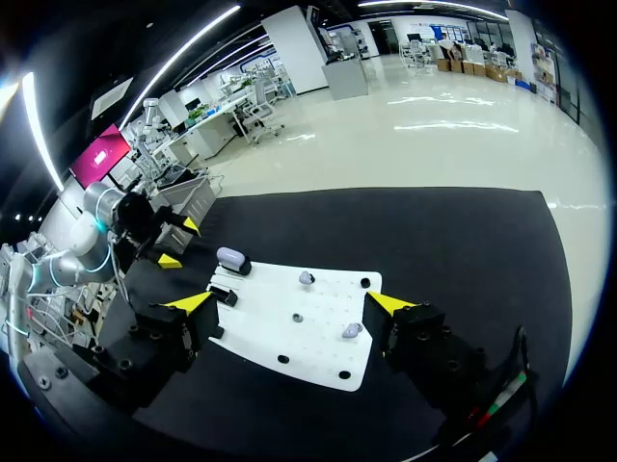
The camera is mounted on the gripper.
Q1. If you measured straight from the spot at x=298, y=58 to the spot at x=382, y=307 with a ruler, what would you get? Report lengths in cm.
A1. 568.8 cm.

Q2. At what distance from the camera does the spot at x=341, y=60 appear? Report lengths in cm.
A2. 274.4 cm.

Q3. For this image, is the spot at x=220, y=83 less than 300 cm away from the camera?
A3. No.

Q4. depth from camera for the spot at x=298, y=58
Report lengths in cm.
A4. 386.7 cm.

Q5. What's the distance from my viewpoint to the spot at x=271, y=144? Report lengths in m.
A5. 2.838 m.

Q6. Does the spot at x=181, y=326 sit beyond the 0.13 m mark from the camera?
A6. No.

